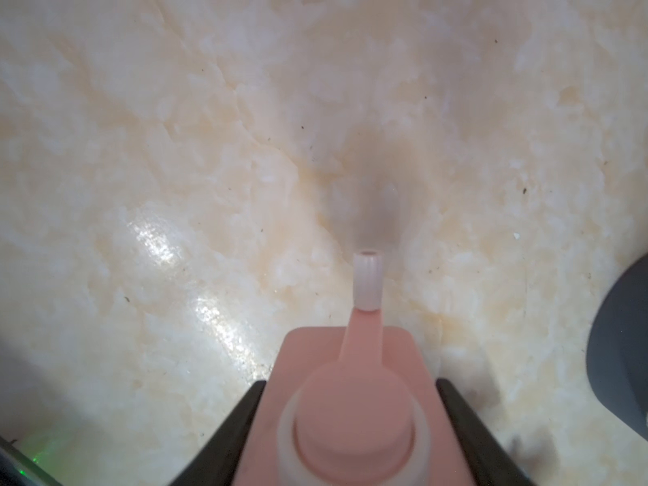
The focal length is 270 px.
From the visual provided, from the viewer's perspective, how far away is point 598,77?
0.20 metres

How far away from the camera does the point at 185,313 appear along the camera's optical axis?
0.658 ft

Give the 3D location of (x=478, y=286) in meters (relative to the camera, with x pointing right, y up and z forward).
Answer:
(0.136, -0.036, 0.228)

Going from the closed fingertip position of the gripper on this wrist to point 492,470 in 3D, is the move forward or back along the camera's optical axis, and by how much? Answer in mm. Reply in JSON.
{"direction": "back", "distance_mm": 39}

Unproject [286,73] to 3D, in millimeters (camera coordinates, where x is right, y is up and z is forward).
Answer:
(-23, 101, 175)

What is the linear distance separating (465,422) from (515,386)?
25.7cm

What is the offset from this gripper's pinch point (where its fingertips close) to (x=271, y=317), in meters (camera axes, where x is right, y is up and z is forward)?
(-0.048, -0.002, 0.114)

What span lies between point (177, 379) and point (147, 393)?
0.02m

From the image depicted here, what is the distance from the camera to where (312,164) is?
0.19 meters

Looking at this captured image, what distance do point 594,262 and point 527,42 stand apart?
0.20 m

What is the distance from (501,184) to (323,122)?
0.15 metres

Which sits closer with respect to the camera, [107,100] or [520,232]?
[107,100]

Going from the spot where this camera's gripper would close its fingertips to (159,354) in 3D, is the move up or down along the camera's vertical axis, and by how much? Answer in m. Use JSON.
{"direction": "down", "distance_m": 0.024}

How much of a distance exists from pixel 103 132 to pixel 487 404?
368 millimetres

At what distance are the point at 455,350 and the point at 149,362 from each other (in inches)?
9.58

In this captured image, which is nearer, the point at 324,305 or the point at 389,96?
the point at 389,96

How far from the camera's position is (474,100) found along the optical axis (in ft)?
0.63

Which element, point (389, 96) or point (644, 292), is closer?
point (389, 96)

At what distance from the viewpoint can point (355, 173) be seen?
0.636 ft

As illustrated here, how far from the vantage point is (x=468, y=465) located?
0.06m

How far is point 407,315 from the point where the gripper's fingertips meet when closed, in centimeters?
14.3

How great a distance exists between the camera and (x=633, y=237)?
0.24m

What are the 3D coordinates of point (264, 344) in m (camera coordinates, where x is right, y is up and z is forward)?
(-0.044, -0.072, 0.213)

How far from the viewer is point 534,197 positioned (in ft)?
0.71

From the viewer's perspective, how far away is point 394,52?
0.588 ft
